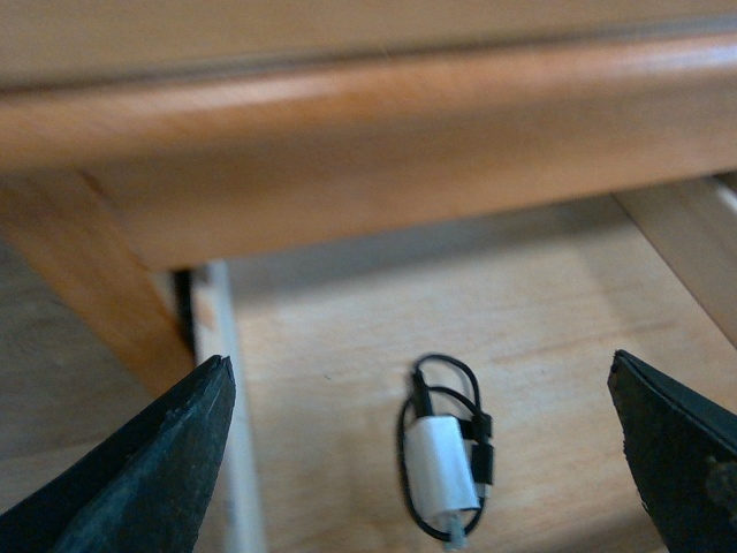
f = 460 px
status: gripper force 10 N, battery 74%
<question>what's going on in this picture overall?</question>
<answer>a gripper is reaching toward an open wooden drawer. inside the drawer there's a small white block with a black cable looped around it, and the rest of the drawer that's in view looks empty.</answer>
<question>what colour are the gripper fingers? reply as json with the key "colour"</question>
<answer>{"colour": "black"}</answer>
<question>Would you say point column 152, row 441 sits under 4 in away from the camera? Answer yes or no.</question>
<answer>yes</answer>
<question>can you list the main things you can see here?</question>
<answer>open wooden drawer, small block, cable, two gripper fingers</answer>
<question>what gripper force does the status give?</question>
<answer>10 N</answer>
<question>How far off is the small white plug-block charger at column 443, row 467 from point column 511, row 533, in inches? Tell me briefly.</question>
<answer>Best guess: 2.3 in.</answer>
